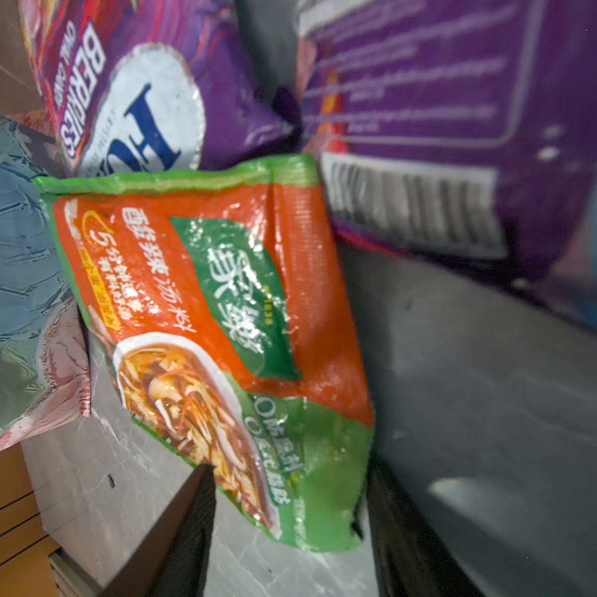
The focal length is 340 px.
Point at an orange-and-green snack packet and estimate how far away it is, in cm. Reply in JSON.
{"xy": [200, 257], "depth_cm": 8.6}
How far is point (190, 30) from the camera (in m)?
0.08
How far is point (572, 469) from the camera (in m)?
0.07
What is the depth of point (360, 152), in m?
0.06
